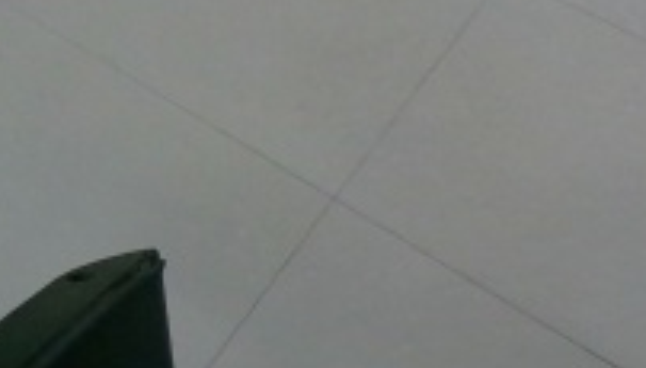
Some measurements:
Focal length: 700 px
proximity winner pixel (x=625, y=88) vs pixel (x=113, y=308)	pixel (x=113, y=308)
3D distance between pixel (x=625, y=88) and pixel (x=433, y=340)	9.4 cm
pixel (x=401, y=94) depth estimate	20.2 cm
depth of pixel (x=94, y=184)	20.2 cm
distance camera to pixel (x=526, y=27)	20.8 cm
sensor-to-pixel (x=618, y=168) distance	18.4 cm
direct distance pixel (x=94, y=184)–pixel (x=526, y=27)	13.2 cm
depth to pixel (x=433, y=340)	17.0 cm
